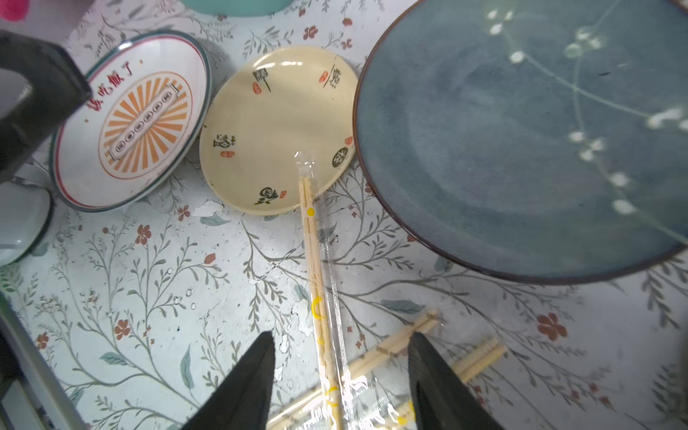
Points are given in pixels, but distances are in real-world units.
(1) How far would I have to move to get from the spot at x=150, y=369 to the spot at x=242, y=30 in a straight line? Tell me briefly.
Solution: approx 12.8 inches
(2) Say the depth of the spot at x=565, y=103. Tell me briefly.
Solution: Approximately 6.5 inches.
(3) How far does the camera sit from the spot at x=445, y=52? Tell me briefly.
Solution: Looks like 7.6 inches.
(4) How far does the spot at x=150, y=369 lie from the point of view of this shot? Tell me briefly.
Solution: Around 7.6 inches.
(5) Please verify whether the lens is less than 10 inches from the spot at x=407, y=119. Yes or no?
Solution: Yes
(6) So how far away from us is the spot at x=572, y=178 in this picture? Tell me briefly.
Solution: I'd say 6.0 inches.
